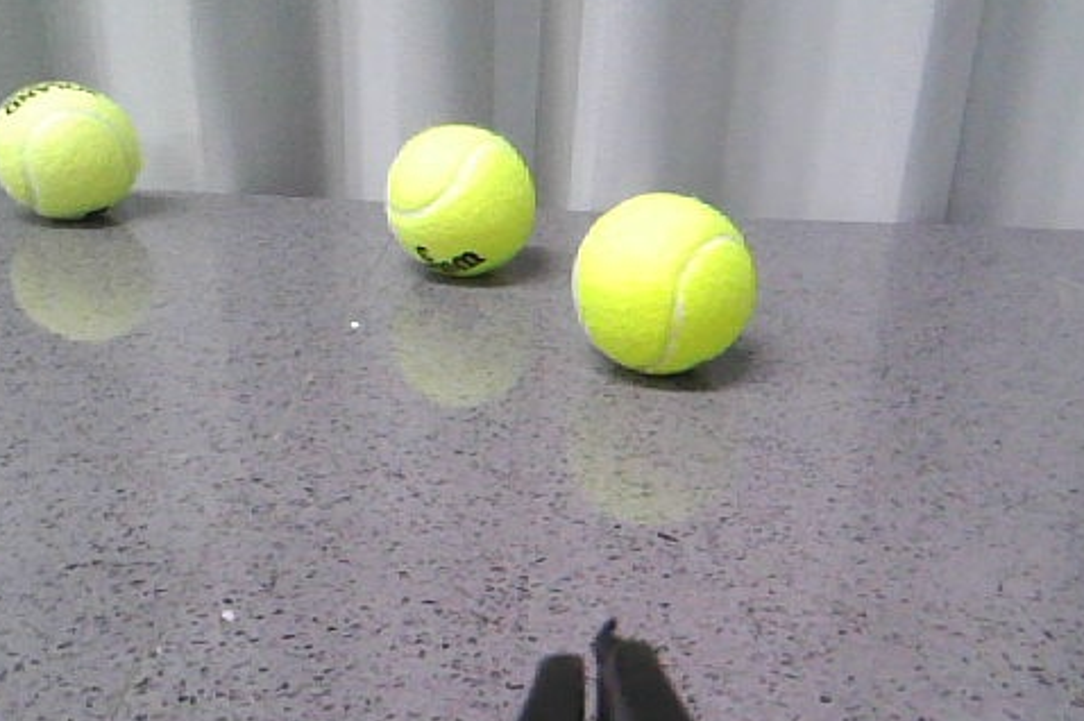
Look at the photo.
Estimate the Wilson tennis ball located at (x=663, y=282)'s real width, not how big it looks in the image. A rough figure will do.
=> about 7 cm
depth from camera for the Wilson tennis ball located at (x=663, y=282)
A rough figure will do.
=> about 39 cm
